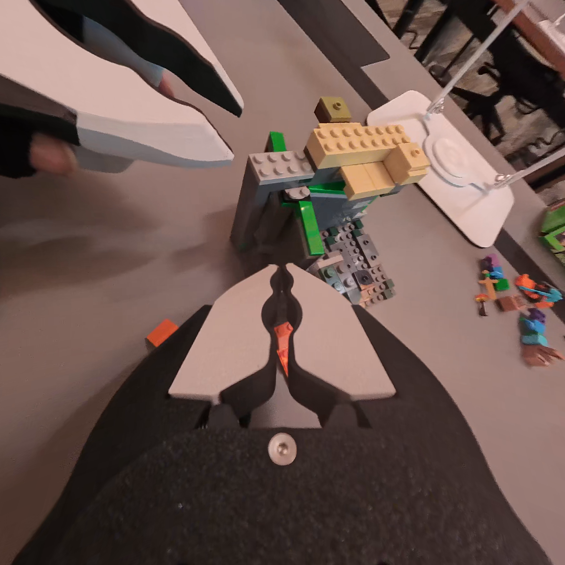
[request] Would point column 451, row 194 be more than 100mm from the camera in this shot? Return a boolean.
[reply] True
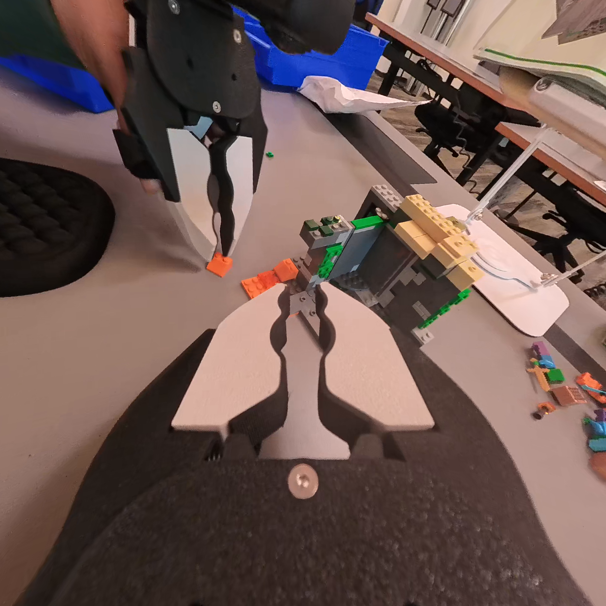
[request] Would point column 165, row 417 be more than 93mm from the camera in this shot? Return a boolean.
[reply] False
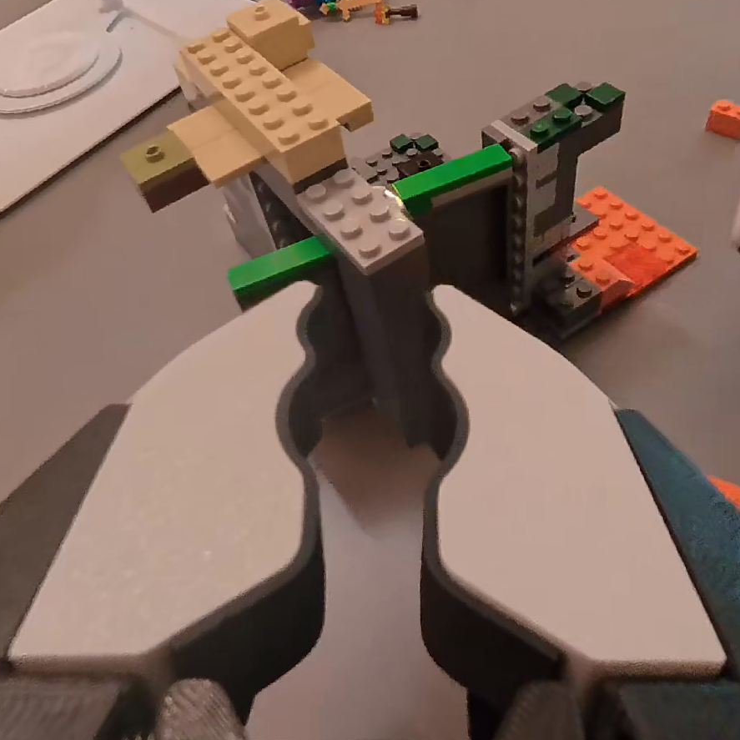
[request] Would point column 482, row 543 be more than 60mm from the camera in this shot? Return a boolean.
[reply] True
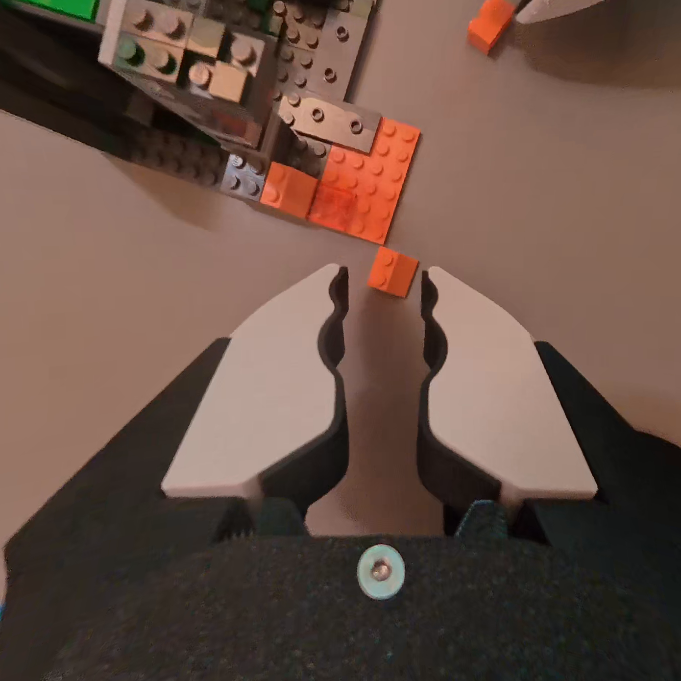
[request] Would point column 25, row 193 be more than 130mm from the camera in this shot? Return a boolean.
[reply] True
